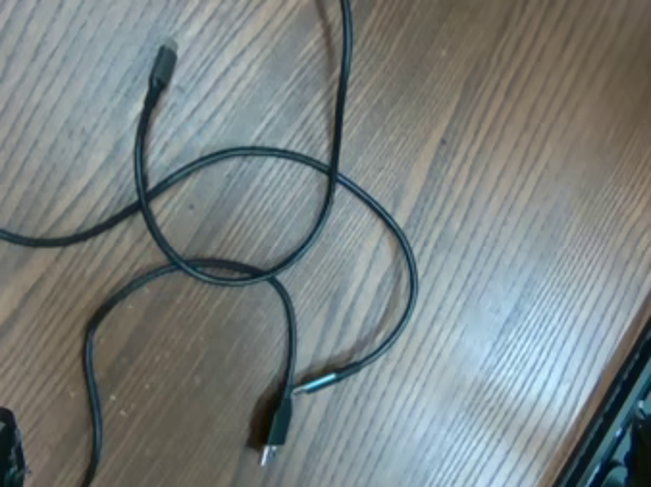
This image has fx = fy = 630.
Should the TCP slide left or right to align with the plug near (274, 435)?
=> left
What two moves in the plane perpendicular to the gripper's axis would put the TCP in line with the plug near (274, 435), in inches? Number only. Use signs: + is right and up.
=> -1.4, -8.0
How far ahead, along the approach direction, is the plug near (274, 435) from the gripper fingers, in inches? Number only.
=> 8.2
